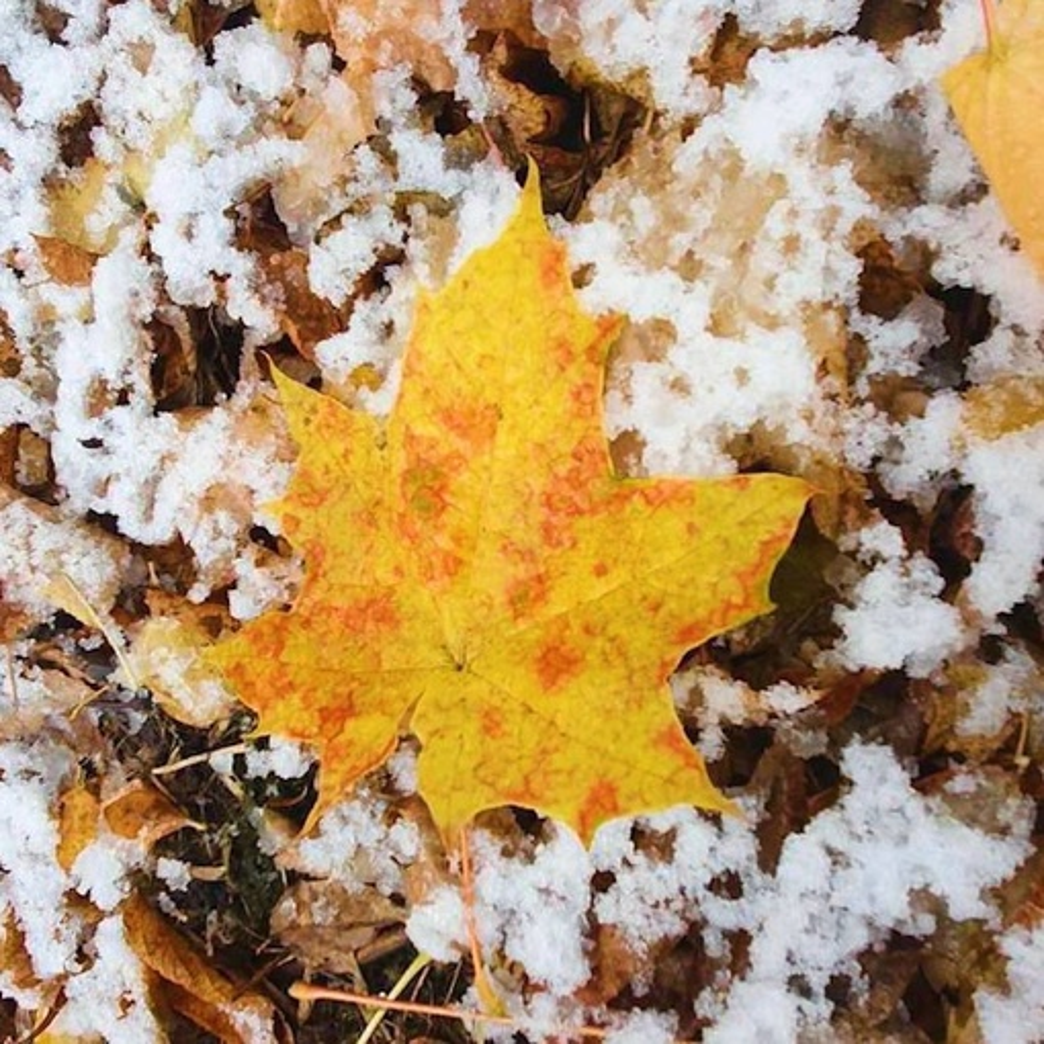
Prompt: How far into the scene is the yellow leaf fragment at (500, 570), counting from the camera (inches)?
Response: 14.0 in.

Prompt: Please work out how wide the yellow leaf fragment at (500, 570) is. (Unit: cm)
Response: 12.0 cm.

